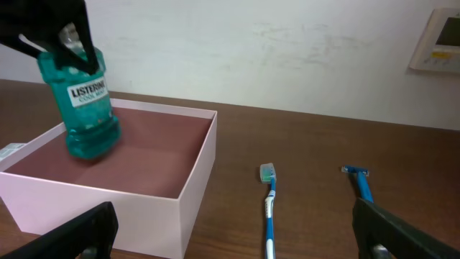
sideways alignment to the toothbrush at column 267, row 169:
6.2cm right
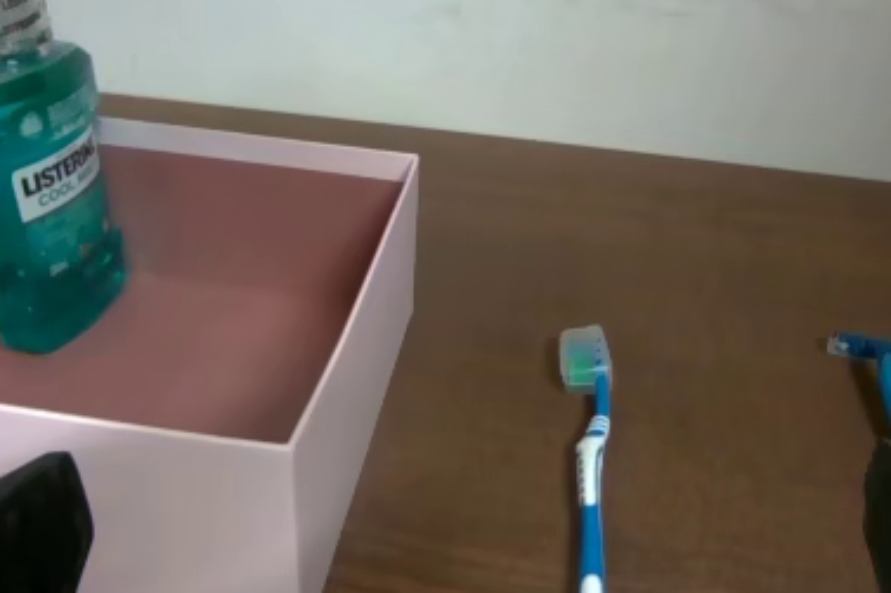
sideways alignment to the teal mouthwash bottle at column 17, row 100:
17.7cm left
